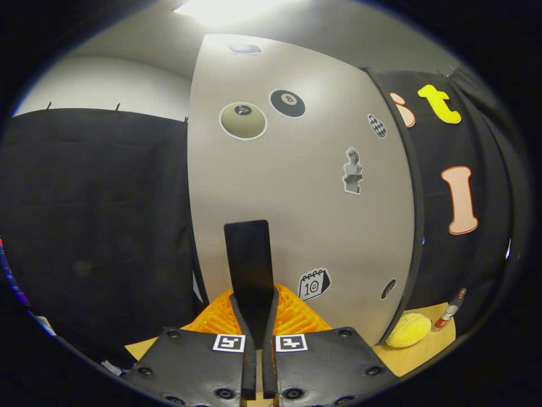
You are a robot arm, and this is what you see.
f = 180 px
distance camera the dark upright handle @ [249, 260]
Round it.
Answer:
12 centimeters.
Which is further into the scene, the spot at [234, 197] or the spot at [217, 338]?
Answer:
The spot at [234, 197].
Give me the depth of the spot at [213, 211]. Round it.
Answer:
14 centimeters.
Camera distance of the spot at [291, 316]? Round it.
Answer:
9 centimeters.
